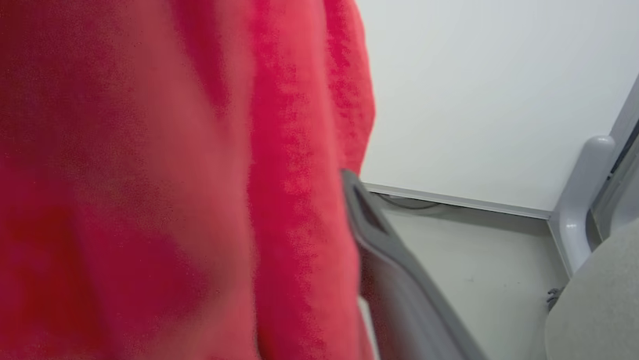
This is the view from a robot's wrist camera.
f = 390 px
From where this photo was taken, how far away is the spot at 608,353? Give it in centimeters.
Somewhere near 37.4 cm.
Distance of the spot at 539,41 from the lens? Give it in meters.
Roughly 0.569 m.
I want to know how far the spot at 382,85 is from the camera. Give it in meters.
Looks like 0.651 m.
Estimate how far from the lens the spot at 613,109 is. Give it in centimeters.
Depth: 61.1 cm.
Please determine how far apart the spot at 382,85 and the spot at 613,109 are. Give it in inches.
Around 13.0 in, point to point.
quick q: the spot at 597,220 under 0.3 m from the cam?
No.
